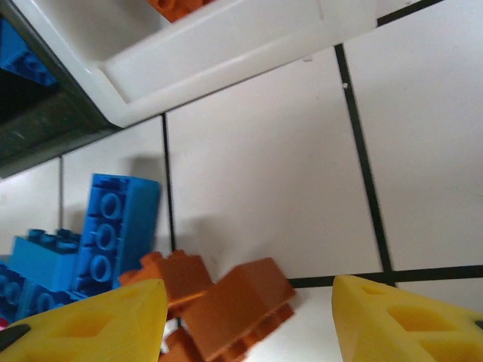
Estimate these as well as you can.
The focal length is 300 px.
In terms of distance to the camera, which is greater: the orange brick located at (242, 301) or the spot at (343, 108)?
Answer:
Farther: the spot at (343, 108)
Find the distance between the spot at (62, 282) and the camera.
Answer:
It's 15 centimetres away.
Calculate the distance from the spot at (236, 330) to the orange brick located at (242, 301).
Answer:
That's roughly 1 centimetre.
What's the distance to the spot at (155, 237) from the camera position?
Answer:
16 centimetres or so.
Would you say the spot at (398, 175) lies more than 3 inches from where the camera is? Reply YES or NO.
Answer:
YES.
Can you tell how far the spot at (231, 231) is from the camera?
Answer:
It's roughly 14 centimetres from the lens.
